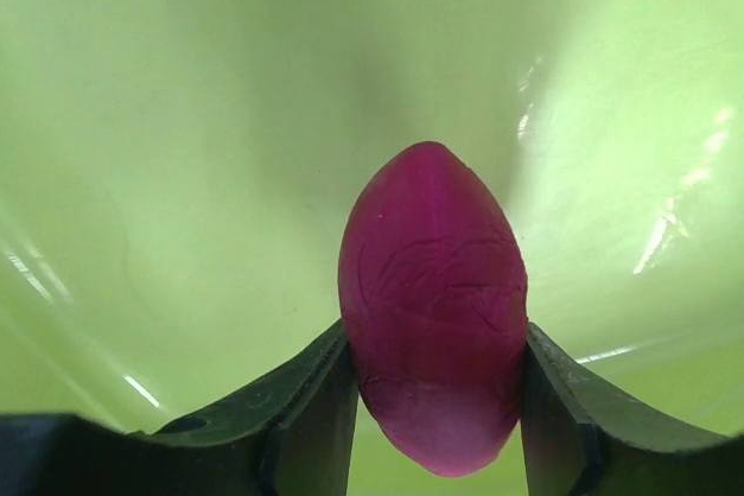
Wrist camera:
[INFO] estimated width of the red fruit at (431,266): 41 millimetres.
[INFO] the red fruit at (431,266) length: 81 millimetres.
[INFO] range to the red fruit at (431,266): 103 millimetres.
